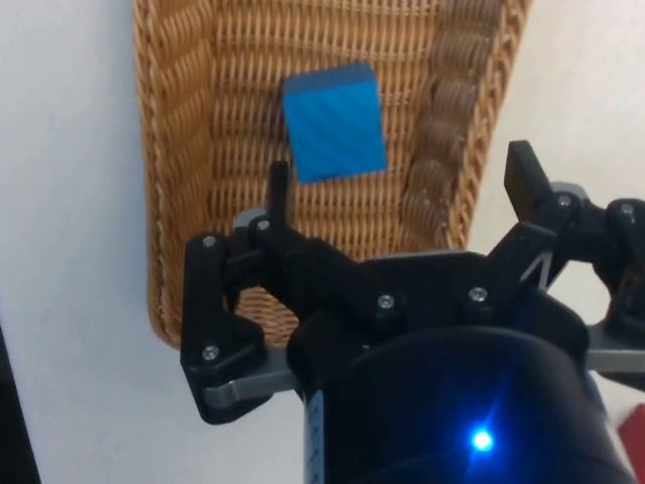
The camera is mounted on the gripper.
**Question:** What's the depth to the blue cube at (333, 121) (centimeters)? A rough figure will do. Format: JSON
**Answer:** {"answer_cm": 32}

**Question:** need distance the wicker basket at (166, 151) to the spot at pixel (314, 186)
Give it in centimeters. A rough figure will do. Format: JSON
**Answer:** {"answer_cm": 10}

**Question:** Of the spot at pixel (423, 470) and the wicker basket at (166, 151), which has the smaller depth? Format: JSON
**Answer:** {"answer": "spot at pixel (423, 470)"}

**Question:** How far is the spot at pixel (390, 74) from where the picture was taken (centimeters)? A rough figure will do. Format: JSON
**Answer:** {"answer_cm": 36}

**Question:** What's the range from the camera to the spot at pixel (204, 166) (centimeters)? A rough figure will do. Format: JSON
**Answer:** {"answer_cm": 38}

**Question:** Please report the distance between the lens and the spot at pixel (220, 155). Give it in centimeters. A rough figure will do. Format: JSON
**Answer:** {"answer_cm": 38}

